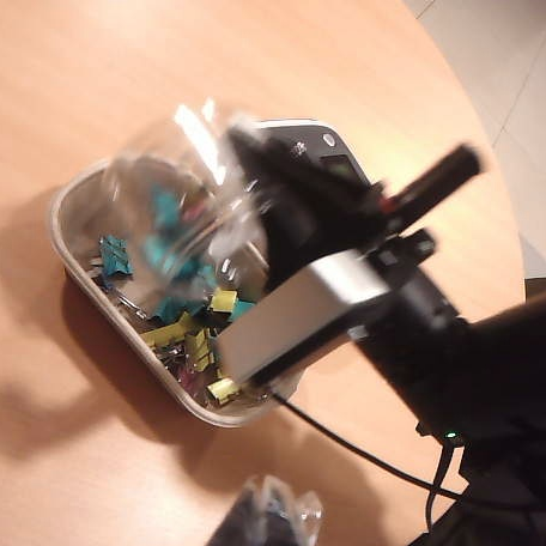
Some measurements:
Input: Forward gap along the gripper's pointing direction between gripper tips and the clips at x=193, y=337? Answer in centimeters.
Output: 23.0 cm
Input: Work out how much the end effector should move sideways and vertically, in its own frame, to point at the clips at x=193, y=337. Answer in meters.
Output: Left by 0.069 m / down by 0.120 m
